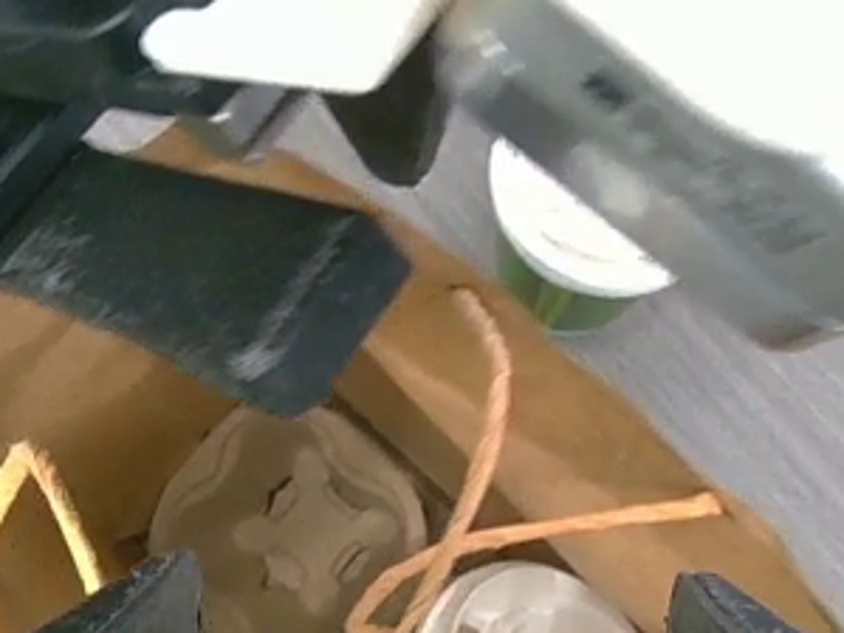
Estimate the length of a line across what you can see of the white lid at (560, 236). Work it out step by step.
Real span ≈ 6.9 cm
Edges: (489, 179), (635, 296)
Span in pixels = √((635 − 489)² + (296 − 179)²) = 187 px
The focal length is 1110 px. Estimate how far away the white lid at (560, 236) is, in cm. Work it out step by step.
Depth = focal length × real span / span in pixels = 1110 × 6.9 / 187 = 41.0 cm
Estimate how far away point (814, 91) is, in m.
0.085
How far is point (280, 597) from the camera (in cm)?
46.7
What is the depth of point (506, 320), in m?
0.247
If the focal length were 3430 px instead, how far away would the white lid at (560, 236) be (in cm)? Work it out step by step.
Depth = focal length × real span / span in pixels = 3430 × 6.9 / 187 = 126.6 cm
